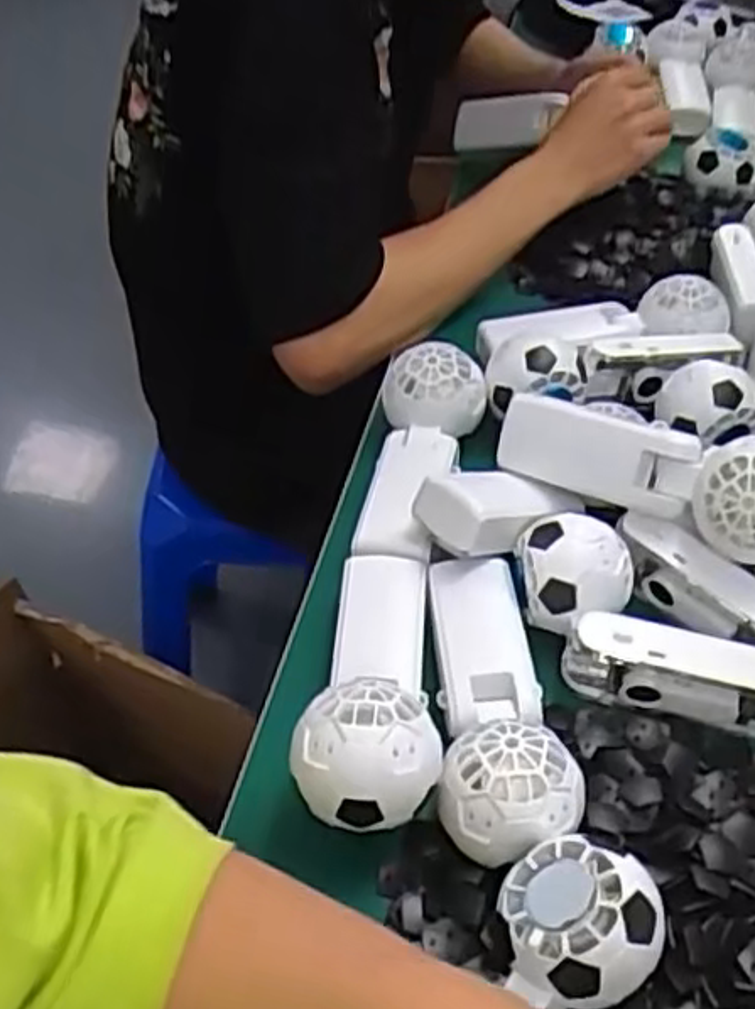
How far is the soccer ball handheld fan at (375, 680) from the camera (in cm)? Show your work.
Edges: (366, 555), (364, 833)
Real size ≈ 13.1 cm
Size in the image = √((366 - 364)² + (833 - 555)²) = 278 px
Focal length ≈ 1030 px
Distance = focal length × real size / size in the image = 1030 × 13.1 / 278 = 48.5 cm
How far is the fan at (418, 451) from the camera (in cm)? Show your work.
Edges: (443, 342), (403, 557)
Real size ≈ 12.8 cm
Size in the image = √((443 - 403)² + (557 - 342)²) = 219 px
Distance = focal length × real size / size in the image = 1030 × 12.8 / 219 = 60.2 cm
